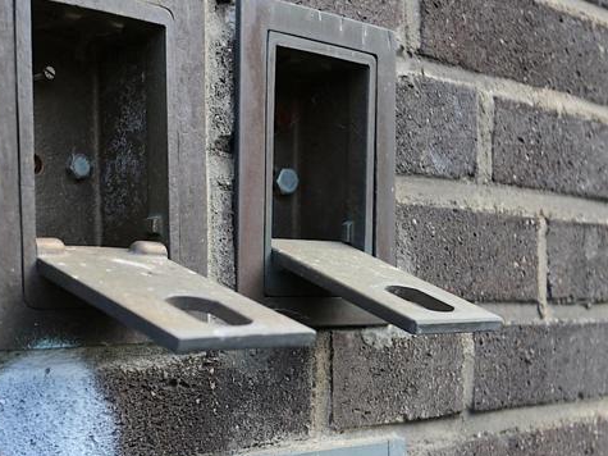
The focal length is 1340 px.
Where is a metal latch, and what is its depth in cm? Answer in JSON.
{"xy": [165, 297], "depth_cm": 71.0}
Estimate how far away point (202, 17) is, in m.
0.820
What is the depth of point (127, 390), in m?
0.788
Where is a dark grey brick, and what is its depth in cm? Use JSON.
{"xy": [210, 402], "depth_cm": 82.7}
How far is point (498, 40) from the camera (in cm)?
102.1
